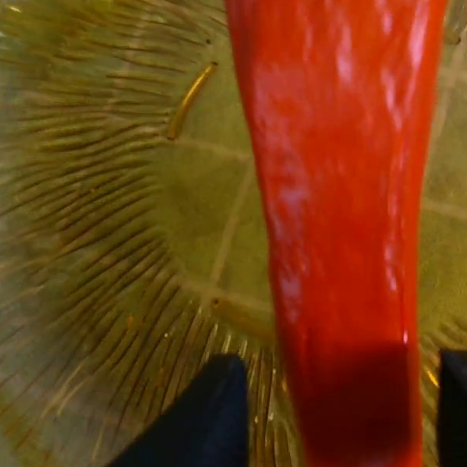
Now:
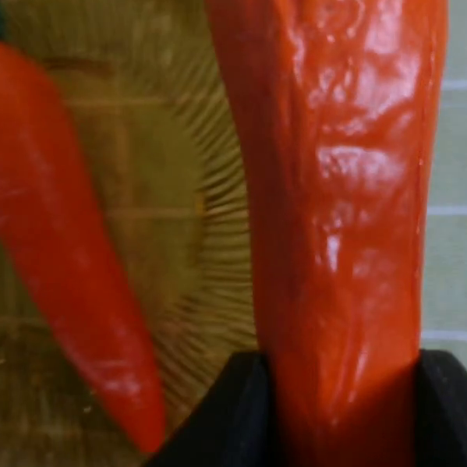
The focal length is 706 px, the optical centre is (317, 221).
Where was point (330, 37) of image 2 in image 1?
out of view
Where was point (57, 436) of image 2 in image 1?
hidden
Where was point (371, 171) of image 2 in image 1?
moved
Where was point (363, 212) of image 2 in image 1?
moved
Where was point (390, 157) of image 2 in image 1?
moved
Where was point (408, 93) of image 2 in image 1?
moved
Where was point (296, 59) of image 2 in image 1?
moved
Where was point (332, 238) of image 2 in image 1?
moved
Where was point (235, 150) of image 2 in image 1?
out of view
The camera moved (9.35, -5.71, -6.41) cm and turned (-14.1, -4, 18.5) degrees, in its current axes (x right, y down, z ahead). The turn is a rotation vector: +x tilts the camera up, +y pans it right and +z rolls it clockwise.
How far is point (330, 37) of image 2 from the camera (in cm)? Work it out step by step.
In image 1: out of view, so can't triangulate
Estimated depth ≈ 9.0 cm
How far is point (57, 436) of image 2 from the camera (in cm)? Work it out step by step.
In image 1: hidden, so can't triangulate
Estimated depth ≈ 24.8 cm
